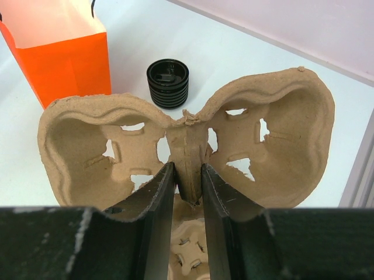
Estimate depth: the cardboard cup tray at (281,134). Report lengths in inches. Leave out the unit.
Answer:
7.0
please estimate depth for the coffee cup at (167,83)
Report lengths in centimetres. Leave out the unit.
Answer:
49.3
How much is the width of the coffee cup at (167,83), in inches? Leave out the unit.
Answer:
3.3
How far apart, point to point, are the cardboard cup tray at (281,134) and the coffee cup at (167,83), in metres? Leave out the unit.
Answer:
0.358
